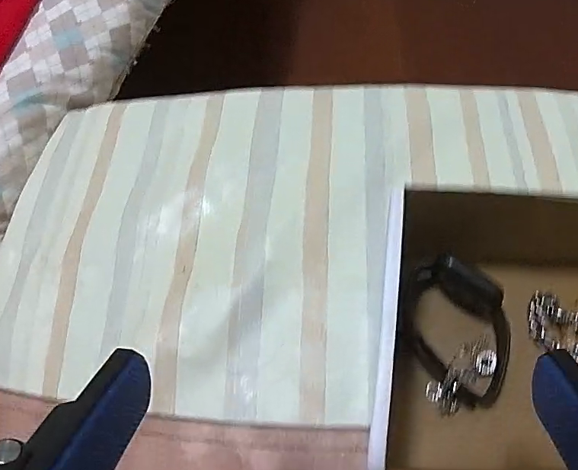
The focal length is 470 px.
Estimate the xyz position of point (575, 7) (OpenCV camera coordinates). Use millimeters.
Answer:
(750, -606, 966)

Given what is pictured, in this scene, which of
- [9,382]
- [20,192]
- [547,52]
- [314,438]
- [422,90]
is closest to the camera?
[314,438]

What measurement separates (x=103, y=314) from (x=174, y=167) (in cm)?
10.9

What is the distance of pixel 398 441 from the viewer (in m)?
0.21

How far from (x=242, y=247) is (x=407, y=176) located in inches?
4.27

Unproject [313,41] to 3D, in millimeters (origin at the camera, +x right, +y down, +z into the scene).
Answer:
(49, -439, 1000)

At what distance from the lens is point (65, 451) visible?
0.238 feet

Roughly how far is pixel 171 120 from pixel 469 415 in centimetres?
27.6

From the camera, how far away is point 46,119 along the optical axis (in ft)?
1.18

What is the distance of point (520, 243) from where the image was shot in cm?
22.0

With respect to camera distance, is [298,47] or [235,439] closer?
[235,439]

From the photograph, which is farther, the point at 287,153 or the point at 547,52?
the point at 547,52

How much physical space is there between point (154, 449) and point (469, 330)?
0.18 metres

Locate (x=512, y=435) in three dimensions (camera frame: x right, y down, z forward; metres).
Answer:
(0.109, 0.102, 0.200)

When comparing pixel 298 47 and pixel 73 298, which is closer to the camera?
pixel 73 298

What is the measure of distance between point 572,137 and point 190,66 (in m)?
0.92

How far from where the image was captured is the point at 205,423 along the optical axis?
0.751ft

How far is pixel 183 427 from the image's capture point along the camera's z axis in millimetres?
229

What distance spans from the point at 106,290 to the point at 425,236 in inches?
7.50

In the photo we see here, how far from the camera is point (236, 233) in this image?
0.28 metres

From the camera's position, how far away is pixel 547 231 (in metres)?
0.21

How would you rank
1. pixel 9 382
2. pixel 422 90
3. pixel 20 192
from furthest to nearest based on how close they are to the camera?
pixel 20 192
pixel 422 90
pixel 9 382

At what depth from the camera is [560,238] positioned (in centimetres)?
20.9
